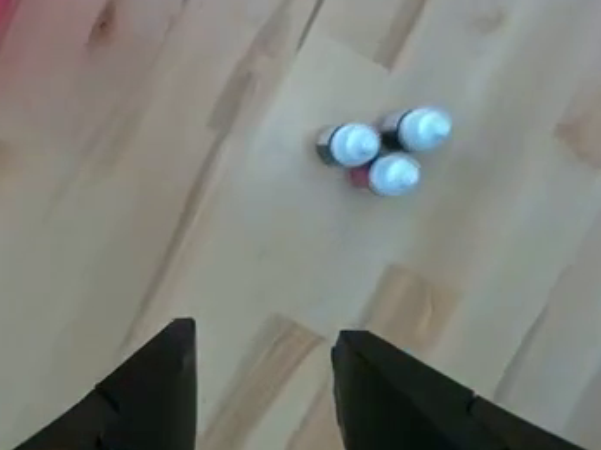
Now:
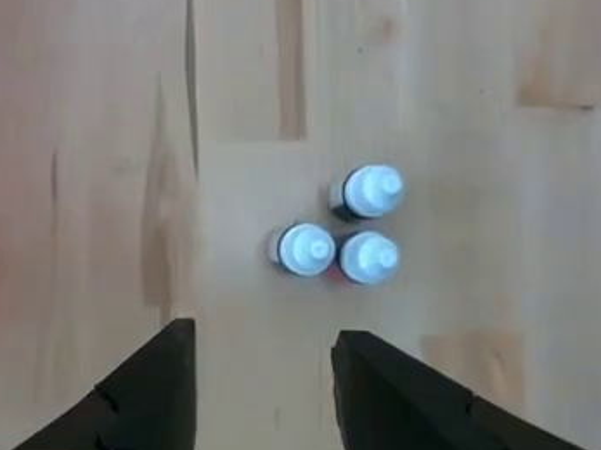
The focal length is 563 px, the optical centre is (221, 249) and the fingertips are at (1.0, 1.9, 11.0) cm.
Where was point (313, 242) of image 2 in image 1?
[366, 139]
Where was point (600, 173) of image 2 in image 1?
[579, 214]
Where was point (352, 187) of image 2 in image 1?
[409, 119]
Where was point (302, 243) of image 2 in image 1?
[356, 136]
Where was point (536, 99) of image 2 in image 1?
[570, 136]
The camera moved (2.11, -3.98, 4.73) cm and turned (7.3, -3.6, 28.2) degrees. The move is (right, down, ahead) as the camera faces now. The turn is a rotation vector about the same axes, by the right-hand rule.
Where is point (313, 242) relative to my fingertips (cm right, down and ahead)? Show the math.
Same point in image 1: (366, 139)
Lens distortion: small
Without the rotation = (366, 139) rotated by (-7.3, 3.6, -28.2) degrees = (347, 145)
Parallax in y = 145 − 242 = -97 px
Pixels from centre = 145 − 249 = -104 px
Depth = (focal length × move down − pixels from centre × move ahead) ÷ parallax = (563 × (-3.98) − (-104) × 4.73) ÷ (-97) = (-2240.74 − (-491.92)) ÷ (-97) = -1748.82 ÷ (-97) = 18.0 cm
Right of the camera = (x − centre x) × depth ÷ focal length = (313 − 221) × 18.0 ÷ 563 = 2.9 cm
Down from the camera = (y − centre y) × depth ÷ focal length = (242 − 249) × 18.0 ÷ 563 = -0.2 cm
From the fingertips = (right, down, depth) − fingertips = (2.9, -0.2, 18.0) − (1.0, 1.9, 11.0) = (1.9, -2.1, 7.0) cm
Between the fingers? no
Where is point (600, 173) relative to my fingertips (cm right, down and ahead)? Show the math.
Same point in image 1: (579, 214)
Lens distortion: small
Without the rotation = (579, 214) rotated by (-7.3, 3.6, -28.2) degrees = (578, 106)
Parallax in y = 106 − 173 = -67 px
Pixels from centre = 106 − 249 = -143 px
Depth = (focal length × move down − pixels from centre × move ahead) ÷ parallax = (563 × (-3.98) − (-143) × 4.73) ÷ (-67) = (-2240.74 − (-676.39)) ÷ (-67) = -1564.35 ÷ (-67) = 23.3 cm
Right of the camera ≈ 15.9 cm
Down from the camera ≈ -3.2 cm
From the fingertips = (right, down, depth) − fingertips = (15.9, -3.2, 23.3) − (1.0, 1.9, 11.0) = (14.9, -5.1, 12.3) cm
Between the fingers? no
